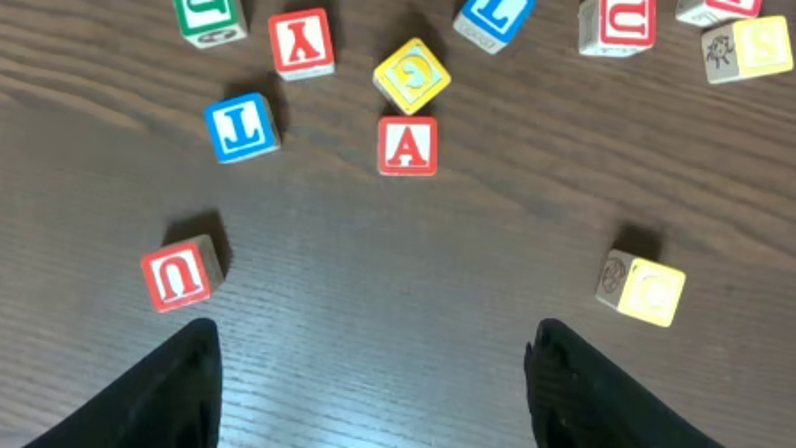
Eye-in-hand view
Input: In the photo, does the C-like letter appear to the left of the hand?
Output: nope
